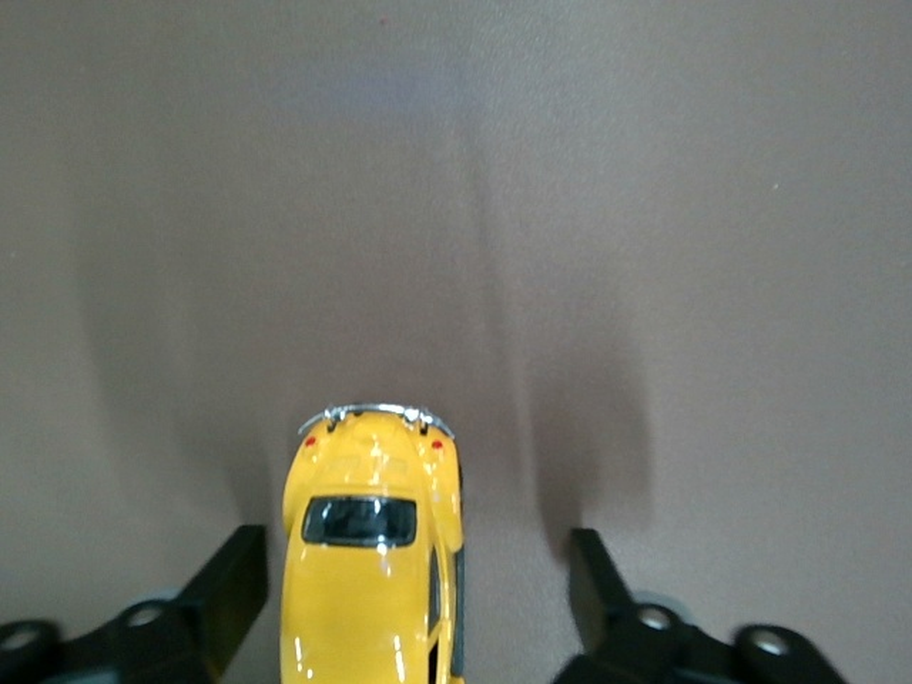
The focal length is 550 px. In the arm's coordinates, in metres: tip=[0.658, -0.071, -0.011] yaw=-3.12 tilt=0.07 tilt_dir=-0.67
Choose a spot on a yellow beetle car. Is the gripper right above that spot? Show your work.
Yellow beetle car: at (372, 502)
Where the gripper would land: (423, 544)
Gap right in the image ≈ -0.006 m
Gap up in the image ≈ 0.027 m
Image right, in the arm's axes = (cos(yaw), sin(yaw)) = (cos(-3.12), sin(-3.12)) = (-1.000, -0.022)
Image up, in the arm's axes = (-sin(yaw), cos(yaw)) = (0.022, -1.000)
Move = gap right × image right + gap up × image up = -0.006 × (-1.000, -0.022) + 0.027 × (0.022, -1.000) = (0.007, -0.027) m
Goal = tip + move = (0.658, -0.071) + (0.007, -0.027) = (0.665, -0.098) m
Length of the move = √(0.007² + (-0.027)²) = 0.028 m
Lined up (within 0.02 m)? 0.028 ≥ 0.02, so no
